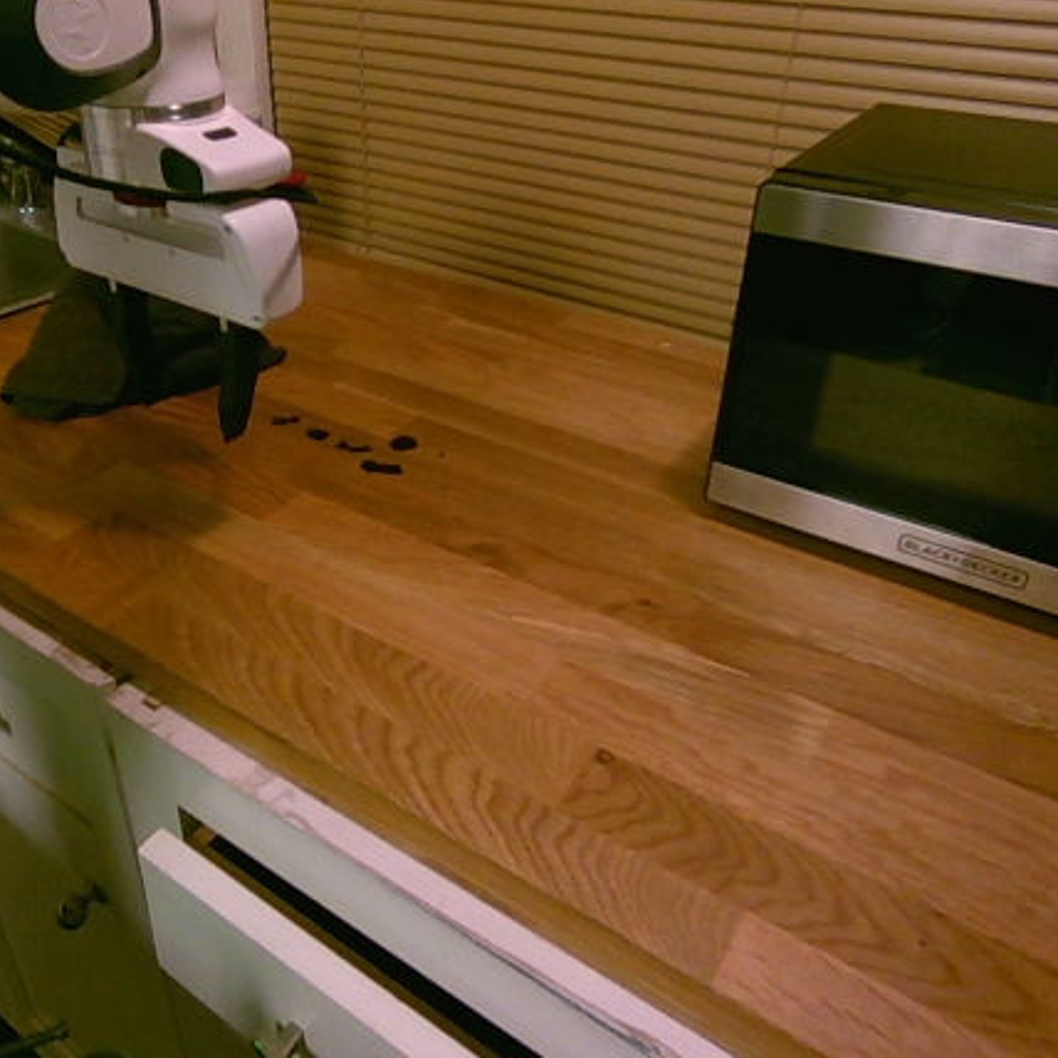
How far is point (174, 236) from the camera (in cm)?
60.4
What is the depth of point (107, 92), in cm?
50.7
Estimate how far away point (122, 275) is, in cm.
64.9
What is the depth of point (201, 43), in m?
0.556
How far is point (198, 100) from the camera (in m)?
0.569
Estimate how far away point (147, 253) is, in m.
0.623
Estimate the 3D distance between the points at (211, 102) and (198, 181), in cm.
5.9
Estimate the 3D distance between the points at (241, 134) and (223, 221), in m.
0.058
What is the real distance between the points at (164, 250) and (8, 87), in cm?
15.4
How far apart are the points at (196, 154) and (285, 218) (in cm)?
6.2
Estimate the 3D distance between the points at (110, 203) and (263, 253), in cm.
13.5
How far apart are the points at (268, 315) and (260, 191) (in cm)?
7.2
